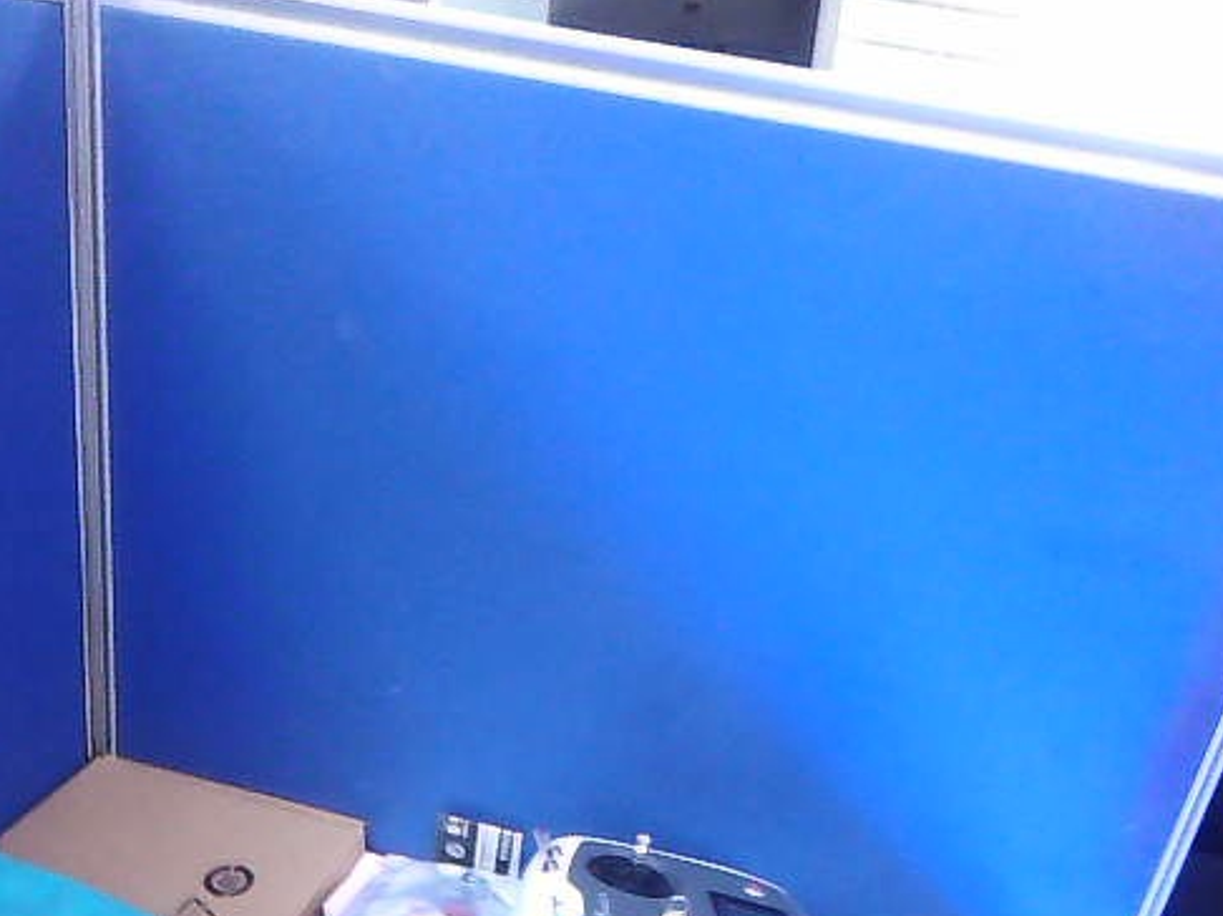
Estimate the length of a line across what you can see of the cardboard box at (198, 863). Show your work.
Physical size ~ 17.4 cm
Edges: (25, 815), (323, 898)
Apparent size = sqrt((323 - 25)**2 + (898 - 815)**2) = 309 px
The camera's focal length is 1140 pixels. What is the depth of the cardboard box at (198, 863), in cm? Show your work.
Distance from the camera = focal length * physical size / apparent size = 1140 * 17.4 / 309 = 64.2 cm
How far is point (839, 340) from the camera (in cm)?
50.2
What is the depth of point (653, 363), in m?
0.53
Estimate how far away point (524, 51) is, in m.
0.49
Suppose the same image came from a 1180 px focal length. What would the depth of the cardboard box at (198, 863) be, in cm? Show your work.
Distance from the camera = focal length * physical size / apparent size = 1180 * 17.4 / 309 = 66.4 cm
